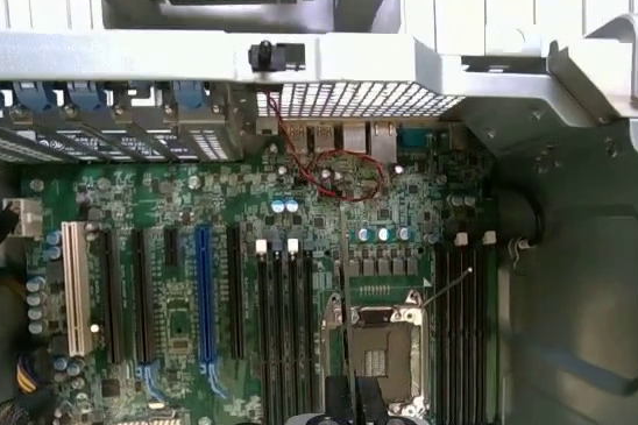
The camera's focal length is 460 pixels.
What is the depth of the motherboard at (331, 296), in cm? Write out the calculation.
True size: about 31.8 cm
Endpoints: (30, 332), (494, 278)
Apparent size = sqrt((494 - 30)^2 + (332 - 278)^2) = 467 px
Depth = focal length * true size / apparent size = 460 * 31.8 / 467 = 31.3 cm
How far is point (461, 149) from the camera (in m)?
0.30
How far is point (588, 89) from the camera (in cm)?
18.2
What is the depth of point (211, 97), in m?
0.20
